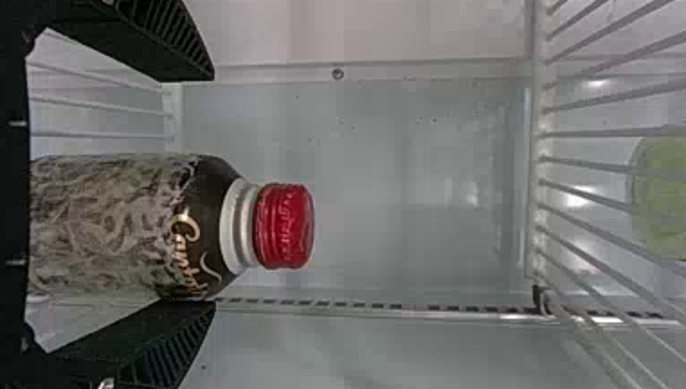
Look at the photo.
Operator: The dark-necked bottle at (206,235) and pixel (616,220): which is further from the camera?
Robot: pixel (616,220)
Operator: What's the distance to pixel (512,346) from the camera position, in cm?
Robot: 24.1 cm
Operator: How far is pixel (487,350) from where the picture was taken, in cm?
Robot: 23.8 cm
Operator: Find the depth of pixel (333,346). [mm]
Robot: 248 mm
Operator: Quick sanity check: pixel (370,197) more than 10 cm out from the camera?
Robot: yes
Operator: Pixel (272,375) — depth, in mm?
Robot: 217 mm
